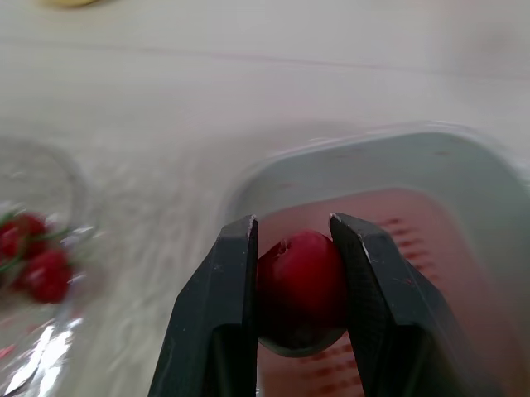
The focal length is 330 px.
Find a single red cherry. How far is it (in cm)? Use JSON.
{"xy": [300, 285], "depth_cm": 7.7}
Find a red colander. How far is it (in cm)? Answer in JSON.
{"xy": [418, 240], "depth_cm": 20.1}
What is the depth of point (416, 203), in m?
0.207
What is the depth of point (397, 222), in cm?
20.6
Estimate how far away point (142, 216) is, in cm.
21.6
